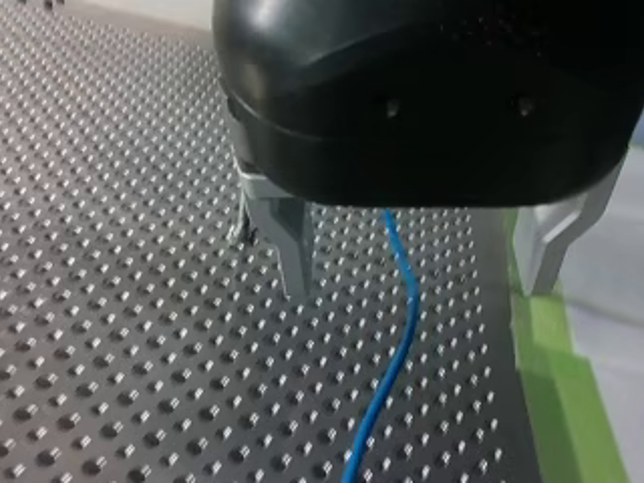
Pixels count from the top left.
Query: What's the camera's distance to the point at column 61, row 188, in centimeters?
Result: I'd estimate 44.3 centimeters.
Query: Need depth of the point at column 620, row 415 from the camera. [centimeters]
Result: Estimated at 35.3 centimeters.
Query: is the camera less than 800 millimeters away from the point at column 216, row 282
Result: Yes
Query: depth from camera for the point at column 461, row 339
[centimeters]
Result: Roughly 38.8 centimeters from the viewpoint.
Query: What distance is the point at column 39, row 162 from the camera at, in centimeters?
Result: I'd say 46.6 centimeters.
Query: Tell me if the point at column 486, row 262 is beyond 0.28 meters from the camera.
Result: Yes
